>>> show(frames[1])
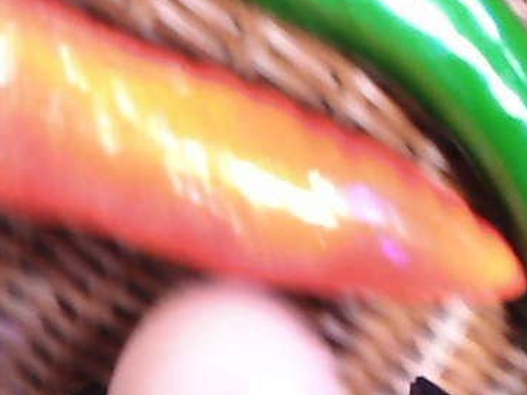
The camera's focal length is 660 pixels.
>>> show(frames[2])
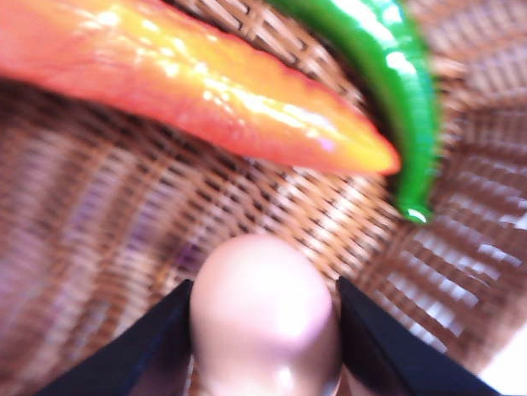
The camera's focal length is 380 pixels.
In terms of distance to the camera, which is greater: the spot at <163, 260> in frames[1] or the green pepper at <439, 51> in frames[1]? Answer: That would be the spot at <163, 260> in frames[1].
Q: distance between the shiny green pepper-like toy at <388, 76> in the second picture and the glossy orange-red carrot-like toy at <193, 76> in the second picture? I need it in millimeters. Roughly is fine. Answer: Close to 64 mm.
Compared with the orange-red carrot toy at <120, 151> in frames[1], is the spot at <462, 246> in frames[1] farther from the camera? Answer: yep
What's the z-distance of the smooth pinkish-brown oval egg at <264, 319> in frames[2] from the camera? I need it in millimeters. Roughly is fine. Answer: It's about 86 mm away.
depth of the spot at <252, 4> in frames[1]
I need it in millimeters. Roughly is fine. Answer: It's roughly 115 mm from the lens.
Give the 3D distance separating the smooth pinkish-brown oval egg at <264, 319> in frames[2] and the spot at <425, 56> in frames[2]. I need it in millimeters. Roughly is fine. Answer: The distance is about 99 mm.
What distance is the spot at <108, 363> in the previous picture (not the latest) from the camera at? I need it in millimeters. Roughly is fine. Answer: Close to 138 mm.
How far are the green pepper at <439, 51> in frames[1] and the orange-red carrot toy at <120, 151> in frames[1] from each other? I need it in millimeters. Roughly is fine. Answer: It comes to 53 mm.
